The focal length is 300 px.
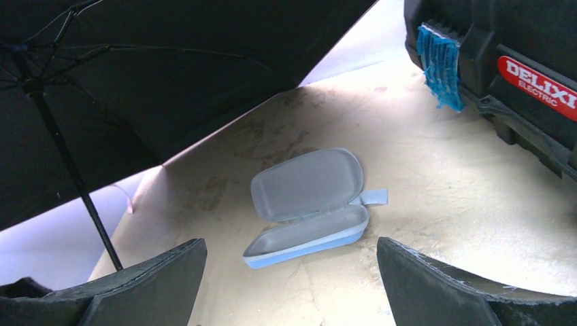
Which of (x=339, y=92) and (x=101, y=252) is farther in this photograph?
(x=101, y=252)

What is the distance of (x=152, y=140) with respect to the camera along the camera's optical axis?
702mm

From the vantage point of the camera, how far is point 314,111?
1.884 feet

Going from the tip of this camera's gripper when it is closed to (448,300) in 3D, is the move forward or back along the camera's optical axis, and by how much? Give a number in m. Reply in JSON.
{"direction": "back", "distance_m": 0.068}

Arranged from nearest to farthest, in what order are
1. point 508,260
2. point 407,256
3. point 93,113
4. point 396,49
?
point 407,256 → point 508,260 → point 396,49 → point 93,113

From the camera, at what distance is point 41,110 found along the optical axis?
0.380m

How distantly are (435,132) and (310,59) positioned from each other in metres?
0.299

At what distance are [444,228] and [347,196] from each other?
0.134 meters

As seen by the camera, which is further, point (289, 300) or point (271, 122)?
point (271, 122)

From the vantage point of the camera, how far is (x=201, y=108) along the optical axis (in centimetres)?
65.7

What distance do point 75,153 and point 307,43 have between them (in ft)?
1.731

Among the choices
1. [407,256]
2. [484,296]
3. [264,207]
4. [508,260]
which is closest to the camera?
[484,296]

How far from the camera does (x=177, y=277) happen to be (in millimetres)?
109

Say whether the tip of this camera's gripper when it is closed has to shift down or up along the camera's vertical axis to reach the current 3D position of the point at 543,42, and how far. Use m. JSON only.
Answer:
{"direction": "up", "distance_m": 0.118}

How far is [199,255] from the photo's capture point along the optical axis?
133 millimetres

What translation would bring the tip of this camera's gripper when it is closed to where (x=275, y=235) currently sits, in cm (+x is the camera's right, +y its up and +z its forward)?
(-2.7, -7.1, 31.6)

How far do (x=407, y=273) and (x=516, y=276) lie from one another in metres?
0.244

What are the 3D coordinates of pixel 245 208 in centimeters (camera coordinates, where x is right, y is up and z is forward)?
(-8.8, -7.5, 53.9)

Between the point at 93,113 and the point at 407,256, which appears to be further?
the point at 93,113

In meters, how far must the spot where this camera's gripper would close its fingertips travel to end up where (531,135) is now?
0.221

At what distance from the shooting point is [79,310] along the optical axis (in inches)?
2.33

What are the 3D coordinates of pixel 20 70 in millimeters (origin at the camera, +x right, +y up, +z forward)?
(-342, 120, 366)

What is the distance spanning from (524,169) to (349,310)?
0.249 meters

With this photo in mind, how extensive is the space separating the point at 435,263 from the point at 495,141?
1.051 ft

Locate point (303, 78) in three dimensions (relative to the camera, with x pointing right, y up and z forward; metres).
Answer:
(0.020, 0.191, 0.637)

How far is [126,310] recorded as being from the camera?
0.076 meters

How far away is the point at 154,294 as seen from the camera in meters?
0.091
